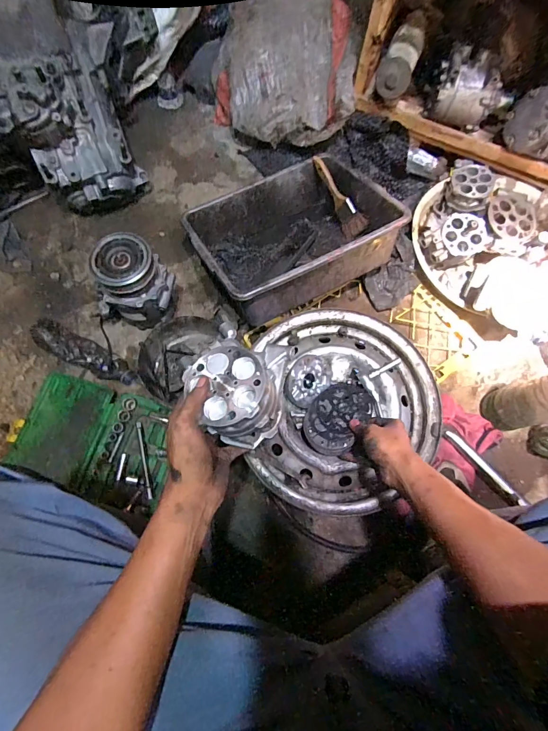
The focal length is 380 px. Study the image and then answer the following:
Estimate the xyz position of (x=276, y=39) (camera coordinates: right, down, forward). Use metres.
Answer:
(0.005, -0.740, 0.854)

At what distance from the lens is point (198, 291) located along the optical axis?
2.857 feet

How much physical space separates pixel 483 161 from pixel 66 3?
3.063 ft

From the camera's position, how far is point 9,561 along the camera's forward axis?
30.0 cm

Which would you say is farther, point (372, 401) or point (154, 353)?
point (154, 353)

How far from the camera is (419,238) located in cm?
85.3

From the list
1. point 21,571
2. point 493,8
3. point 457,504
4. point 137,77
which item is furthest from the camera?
point 137,77

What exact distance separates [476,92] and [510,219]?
0.27 metres

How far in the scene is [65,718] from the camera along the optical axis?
25.1 cm

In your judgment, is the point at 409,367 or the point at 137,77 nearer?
the point at 409,367

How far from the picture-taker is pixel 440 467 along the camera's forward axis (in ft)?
2.43

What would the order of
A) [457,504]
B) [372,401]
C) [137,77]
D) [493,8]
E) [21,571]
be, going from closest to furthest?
[21,571], [457,504], [372,401], [493,8], [137,77]

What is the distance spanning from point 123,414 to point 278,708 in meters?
0.54

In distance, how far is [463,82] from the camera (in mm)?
778

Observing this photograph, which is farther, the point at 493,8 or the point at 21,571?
the point at 493,8

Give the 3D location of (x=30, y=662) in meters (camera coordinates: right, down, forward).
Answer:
(-0.189, 0.231, 0.292)

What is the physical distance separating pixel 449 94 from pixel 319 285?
500mm

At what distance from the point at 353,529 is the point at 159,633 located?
0.50 metres

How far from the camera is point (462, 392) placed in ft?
2.66

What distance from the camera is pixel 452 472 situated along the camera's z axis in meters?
0.73

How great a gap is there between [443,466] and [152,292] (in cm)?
66.2

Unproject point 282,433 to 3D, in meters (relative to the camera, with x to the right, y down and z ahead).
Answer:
(0.014, 0.114, 0.628)

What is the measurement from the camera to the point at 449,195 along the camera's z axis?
0.86m
